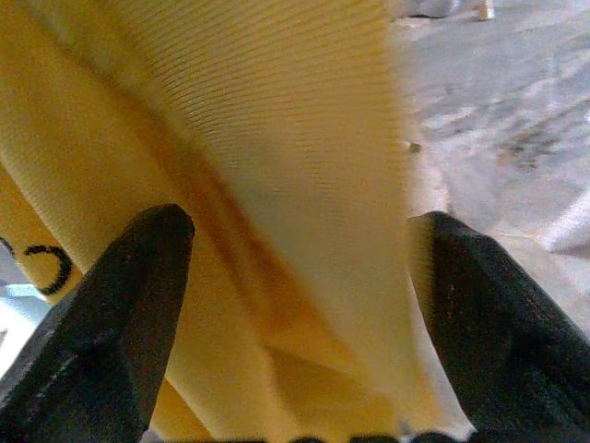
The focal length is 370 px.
How far is the point at (242, 15) from where the picture was taken?
a. 28.9 centimeters
b. 13.5 centimeters
c. 6.3 centimeters
c
How far is the point at (215, 239) from where the picture was taken?
a. 10.3 centimeters
b. 4.9 centimeters
a
Which one is closer to the lens, the point at (195, 304) or the point at (293, 19), in this image?
a. the point at (293, 19)
b. the point at (195, 304)
a
